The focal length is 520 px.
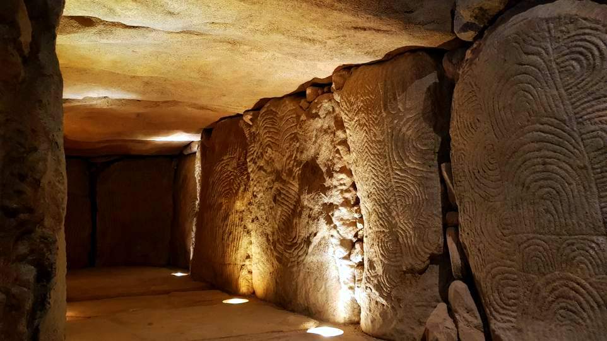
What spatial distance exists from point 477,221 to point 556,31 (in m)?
1.09

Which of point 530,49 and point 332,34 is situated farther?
point 332,34

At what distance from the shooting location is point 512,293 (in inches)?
108

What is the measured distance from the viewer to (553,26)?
8.29 ft

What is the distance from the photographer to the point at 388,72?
3.63 metres

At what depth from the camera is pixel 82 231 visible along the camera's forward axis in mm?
9242

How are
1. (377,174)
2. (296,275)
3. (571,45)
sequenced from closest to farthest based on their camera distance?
(571,45) → (377,174) → (296,275)

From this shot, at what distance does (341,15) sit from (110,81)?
7.88 feet

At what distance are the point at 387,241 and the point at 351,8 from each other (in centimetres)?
161

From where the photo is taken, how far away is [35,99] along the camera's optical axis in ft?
6.93

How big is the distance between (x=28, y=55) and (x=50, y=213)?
2.15 feet

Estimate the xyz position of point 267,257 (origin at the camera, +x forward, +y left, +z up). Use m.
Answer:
(5.17, 0.35, -0.86)

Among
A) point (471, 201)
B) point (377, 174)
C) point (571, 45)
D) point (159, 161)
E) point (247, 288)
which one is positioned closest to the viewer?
point (571, 45)

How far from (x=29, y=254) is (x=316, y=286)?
2699 mm

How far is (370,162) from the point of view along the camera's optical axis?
3781mm

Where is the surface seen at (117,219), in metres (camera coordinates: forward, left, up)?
(9.34, 3.33, -0.87)

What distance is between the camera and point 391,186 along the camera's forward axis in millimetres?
3590

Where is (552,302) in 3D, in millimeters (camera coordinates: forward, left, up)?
(2549, -1218, -648)

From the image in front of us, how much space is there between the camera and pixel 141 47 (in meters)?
3.59

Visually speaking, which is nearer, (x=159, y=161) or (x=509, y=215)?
(x=509, y=215)

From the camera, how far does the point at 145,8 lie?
285 centimetres

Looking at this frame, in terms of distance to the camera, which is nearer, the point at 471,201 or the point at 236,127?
the point at 471,201

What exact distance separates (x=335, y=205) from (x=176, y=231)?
17.6 feet
